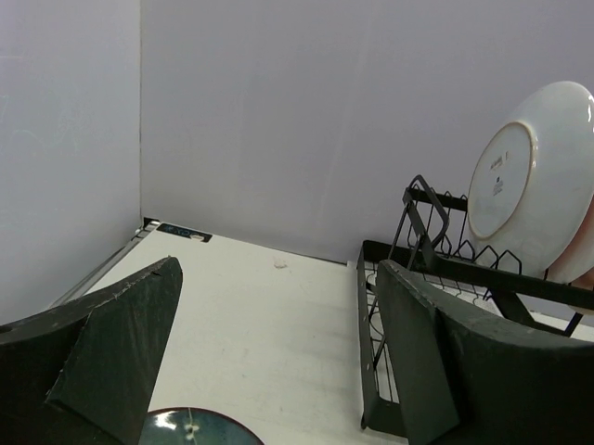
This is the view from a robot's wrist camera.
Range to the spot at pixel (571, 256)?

Approx. 313 millimeters

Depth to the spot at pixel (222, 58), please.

Approx. 634 millimeters

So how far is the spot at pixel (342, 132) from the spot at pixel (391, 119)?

Approx. 90 millimeters

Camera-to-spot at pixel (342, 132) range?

Approx. 671 millimeters

